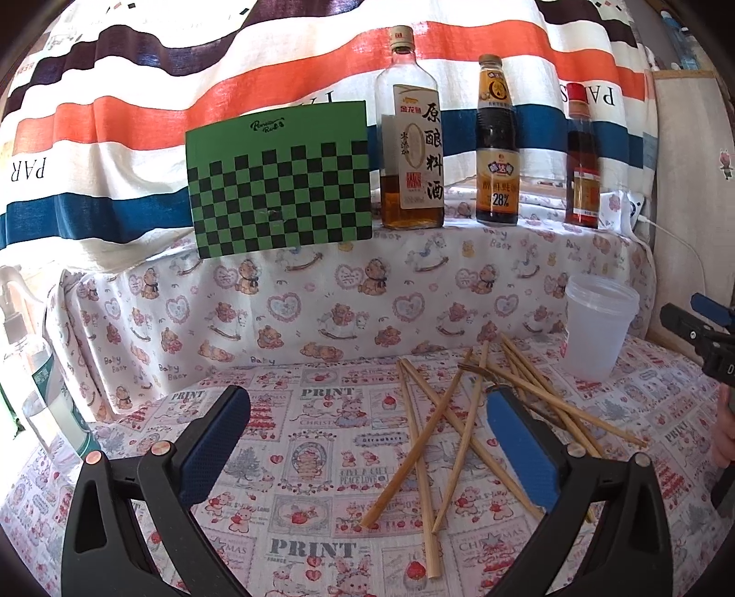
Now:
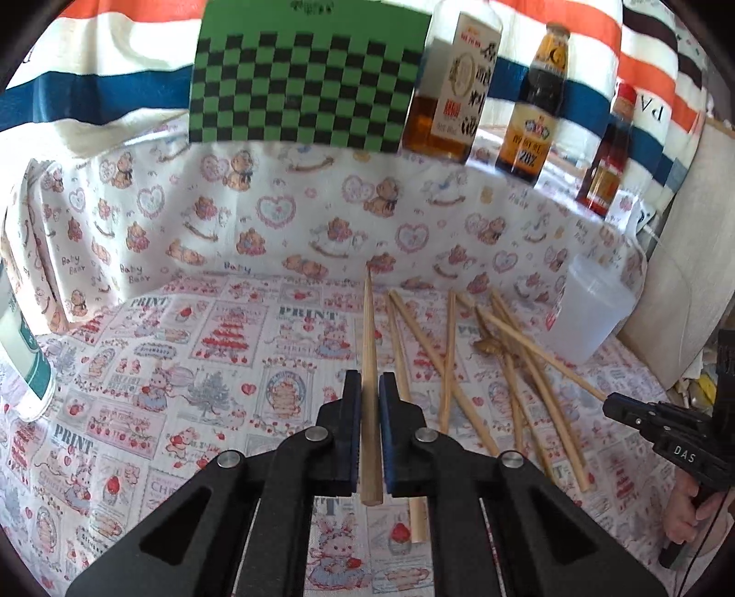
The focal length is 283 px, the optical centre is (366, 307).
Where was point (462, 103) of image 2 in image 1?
[421, 171]
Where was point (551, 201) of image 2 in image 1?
[534, 232]
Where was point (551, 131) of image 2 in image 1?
[515, 164]
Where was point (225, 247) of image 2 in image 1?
[248, 344]
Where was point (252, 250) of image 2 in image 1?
[272, 343]
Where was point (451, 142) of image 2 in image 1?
[422, 210]
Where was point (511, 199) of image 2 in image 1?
[492, 245]
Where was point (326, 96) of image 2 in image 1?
[300, 202]
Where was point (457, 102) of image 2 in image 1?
[416, 171]
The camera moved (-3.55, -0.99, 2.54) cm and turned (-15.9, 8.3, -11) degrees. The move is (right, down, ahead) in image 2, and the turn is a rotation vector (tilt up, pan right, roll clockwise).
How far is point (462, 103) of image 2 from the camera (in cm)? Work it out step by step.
Same point in image 1: (421, 171)
Lens distortion: too large to triangulate
Estimated depth ≈ 20.3 cm
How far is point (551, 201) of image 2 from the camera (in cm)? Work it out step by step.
Same point in image 1: (534, 232)
Lens distortion: too large to triangulate
Estimated depth ≈ 26.5 cm
